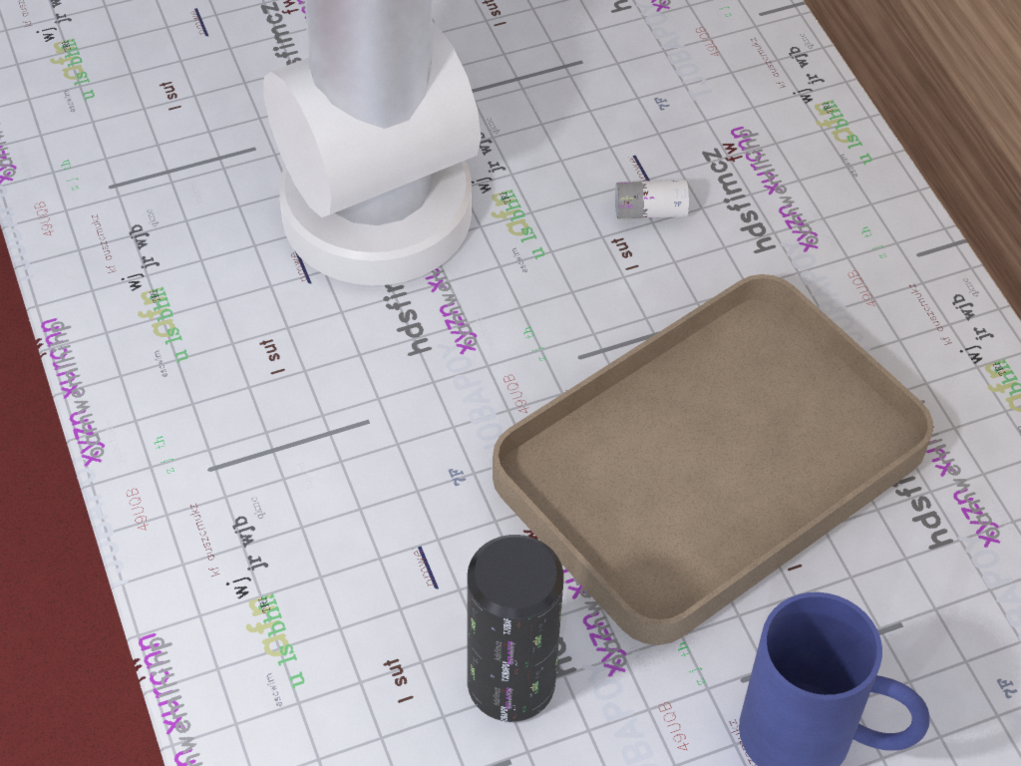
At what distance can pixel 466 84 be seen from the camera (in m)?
1.262

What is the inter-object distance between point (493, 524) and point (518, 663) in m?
0.160

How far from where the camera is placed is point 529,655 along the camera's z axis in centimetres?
107.7

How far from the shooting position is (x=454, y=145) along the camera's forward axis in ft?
4.188

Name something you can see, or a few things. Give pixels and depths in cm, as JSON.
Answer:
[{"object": "battery", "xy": [651, 198], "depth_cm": 135.8}, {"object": "tray", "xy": [709, 456], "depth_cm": 125.6}]

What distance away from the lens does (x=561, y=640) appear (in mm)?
1178

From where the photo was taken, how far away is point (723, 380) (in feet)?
4.238

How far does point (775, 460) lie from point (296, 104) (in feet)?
1.265

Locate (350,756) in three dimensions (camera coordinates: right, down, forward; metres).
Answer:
(-0.094, 0.219, 1.131)

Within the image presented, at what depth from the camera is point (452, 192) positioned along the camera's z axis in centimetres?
134.2

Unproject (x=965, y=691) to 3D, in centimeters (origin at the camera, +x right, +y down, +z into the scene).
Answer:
(27.5, 18.6, 116.3)

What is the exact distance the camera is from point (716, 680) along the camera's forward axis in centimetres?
116.4

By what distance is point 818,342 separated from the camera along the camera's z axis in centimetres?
131.2

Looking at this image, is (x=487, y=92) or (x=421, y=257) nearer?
(x=421, y=257)

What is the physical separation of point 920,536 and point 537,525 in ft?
0.803

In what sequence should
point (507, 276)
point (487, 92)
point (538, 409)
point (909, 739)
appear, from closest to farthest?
point (909, 739) → point (538, 409) → point (507, 276) → point (487, 92)

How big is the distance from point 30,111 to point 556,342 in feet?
1.445

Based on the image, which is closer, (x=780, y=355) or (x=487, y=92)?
(x=780, y=355)
